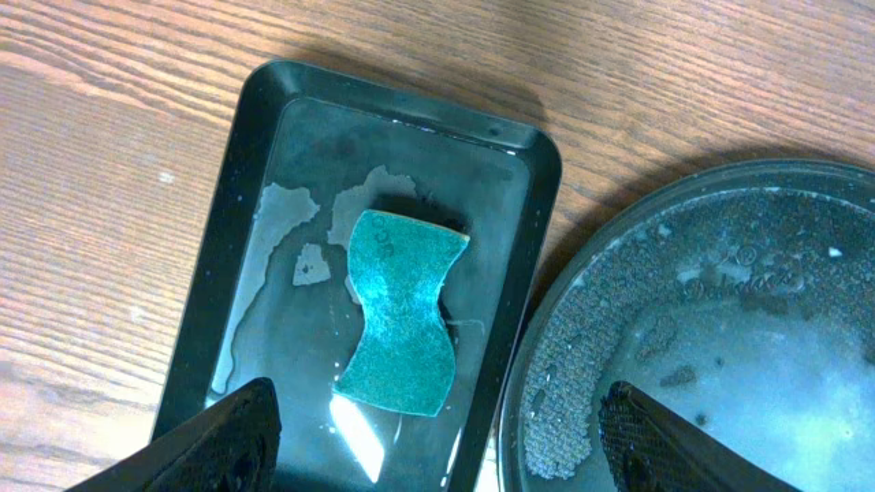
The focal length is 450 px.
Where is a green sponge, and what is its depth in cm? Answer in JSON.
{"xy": [399, 373], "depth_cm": 26.6}
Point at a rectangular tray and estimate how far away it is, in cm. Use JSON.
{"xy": [347, 145], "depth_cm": 29.0}
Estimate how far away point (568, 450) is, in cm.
29.4
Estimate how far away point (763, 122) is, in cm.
29.8
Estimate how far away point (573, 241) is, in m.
0.30
